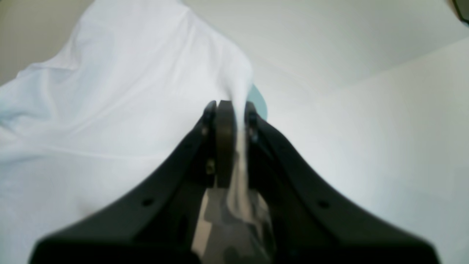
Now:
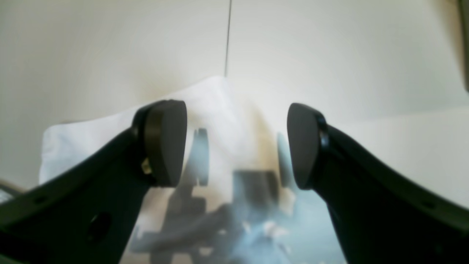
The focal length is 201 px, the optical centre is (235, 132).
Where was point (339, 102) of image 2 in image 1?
[301, 75]
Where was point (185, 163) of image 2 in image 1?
hidden
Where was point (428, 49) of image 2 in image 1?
out of view
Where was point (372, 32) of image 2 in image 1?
out of view
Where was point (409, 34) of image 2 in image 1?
out of view
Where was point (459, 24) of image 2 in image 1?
out of view
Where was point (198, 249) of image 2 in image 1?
out of view
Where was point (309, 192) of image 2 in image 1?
hidden
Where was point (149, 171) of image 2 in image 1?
on the gripper
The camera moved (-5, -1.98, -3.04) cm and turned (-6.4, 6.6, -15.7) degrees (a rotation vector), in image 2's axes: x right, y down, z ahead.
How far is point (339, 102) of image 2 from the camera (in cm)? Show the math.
Match in image 1: (301, 75)
Lens distortion: small
With the camera's turn undone = (301, 75) rotated by (6.4, -6.6, 15.7) degrees = (294, 70)
Disparity in x = 294 - 339 = -45 px
Pixels from centre = 294 - 235 = 59 px
Depth = (focal length * move right - pixels from centre * move ahead) / disparity = (201 * (-5) - 59 * (-3.04)) / (-45) = (-1005 - (-179.36)) / (-45) = -825.64 / (-45) = 18.3 cm
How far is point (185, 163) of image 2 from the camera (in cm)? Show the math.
Match in image 1: hidden, so can't triangulate
Depth ≈ 17.9 cm
